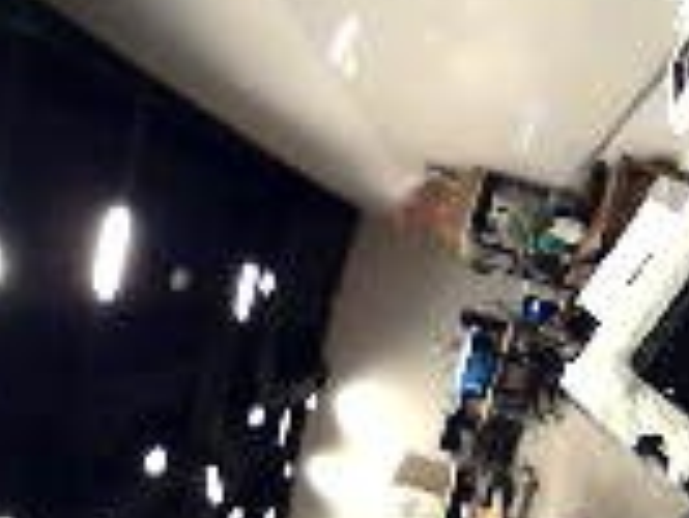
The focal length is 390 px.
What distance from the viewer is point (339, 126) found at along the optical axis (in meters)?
2.68

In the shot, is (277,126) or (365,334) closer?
(277,126)

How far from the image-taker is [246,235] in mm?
5025

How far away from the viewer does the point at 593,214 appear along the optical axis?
145.3 cm

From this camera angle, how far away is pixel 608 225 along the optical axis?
123.9 cm

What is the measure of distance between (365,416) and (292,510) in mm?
2333

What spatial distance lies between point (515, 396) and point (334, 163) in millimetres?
3422

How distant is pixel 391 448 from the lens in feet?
19.35

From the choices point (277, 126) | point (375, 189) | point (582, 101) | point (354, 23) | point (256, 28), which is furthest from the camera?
point (375, 189)

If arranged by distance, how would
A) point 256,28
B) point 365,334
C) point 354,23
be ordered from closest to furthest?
point 354,23 → point 256,28 → point 365,334

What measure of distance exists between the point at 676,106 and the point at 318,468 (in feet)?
23.32

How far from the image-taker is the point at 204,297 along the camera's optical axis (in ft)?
15.28

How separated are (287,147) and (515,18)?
3.13 meters

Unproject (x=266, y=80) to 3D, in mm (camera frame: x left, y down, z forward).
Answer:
(505, -1028, 2322)

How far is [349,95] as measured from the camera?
2063 millimetres

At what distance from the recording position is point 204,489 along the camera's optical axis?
481.3cm

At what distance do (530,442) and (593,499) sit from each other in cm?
242.7

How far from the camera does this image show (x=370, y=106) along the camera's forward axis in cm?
209.9

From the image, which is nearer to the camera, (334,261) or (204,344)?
(204,344)

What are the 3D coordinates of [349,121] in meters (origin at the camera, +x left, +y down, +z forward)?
(0.001, -0.852, 2.493)

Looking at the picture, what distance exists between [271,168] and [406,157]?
2722 mm

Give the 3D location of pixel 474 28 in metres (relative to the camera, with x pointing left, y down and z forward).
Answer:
(-0.344, -0.721, 1.087)

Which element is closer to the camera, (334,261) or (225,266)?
(225,266)
